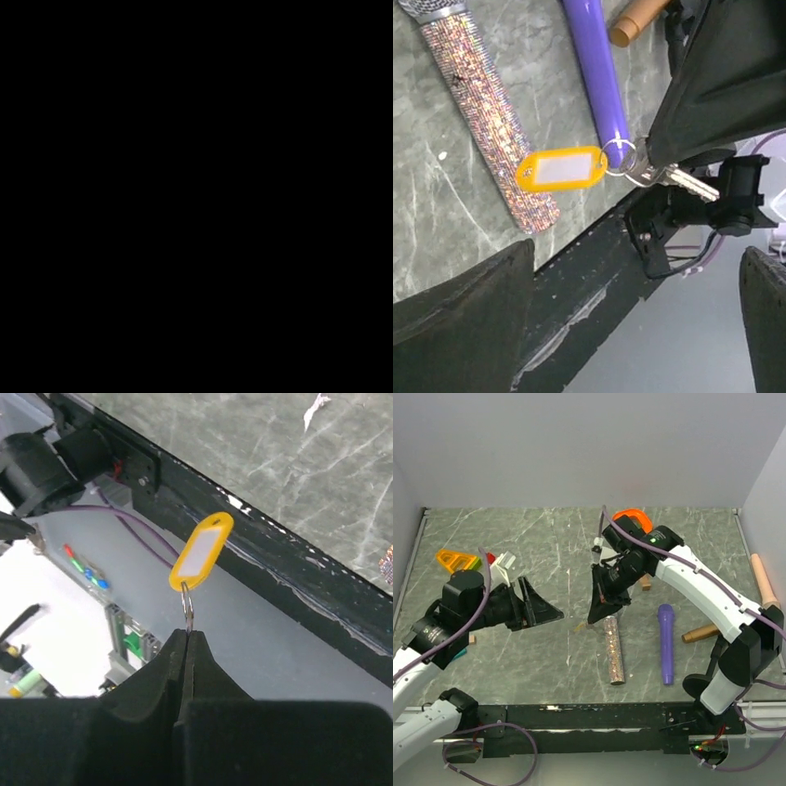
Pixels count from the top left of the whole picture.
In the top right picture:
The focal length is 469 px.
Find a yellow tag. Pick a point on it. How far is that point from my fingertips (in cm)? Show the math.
Where the fingertips would meet: pixel (635, 251), depth ≈ 14.9 cm
Yellow tag: pixel (559, 168), depth ≈ 22.1 cm
Forward = object depth − fingertip depth = 22.1 − 14.9 = 7.2 cm
Right of the fingertips ≈ -3.9 cm
Down from the fingertips ≈ -3.1 cm
Total distance = √(forward² + right² + down²) = √(7.2² + (-3.9)² + (-3.1)²) = 8.8 cm
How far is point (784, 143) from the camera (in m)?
0.825
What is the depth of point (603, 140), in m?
0.511
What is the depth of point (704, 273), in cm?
69.5
